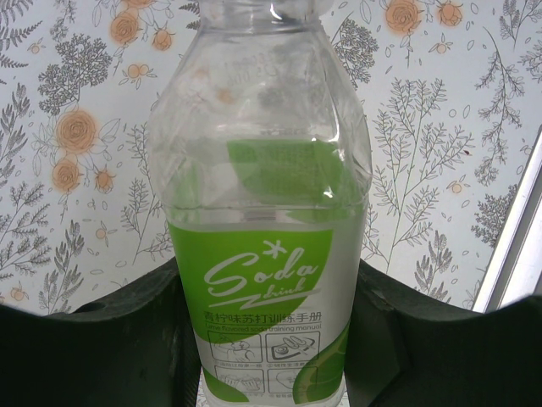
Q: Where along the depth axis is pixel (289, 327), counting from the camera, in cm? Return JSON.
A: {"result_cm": 9.1}
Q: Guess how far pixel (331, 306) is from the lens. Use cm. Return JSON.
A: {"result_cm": 9.0}
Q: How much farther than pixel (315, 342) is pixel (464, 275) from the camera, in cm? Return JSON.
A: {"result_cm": 17.5}
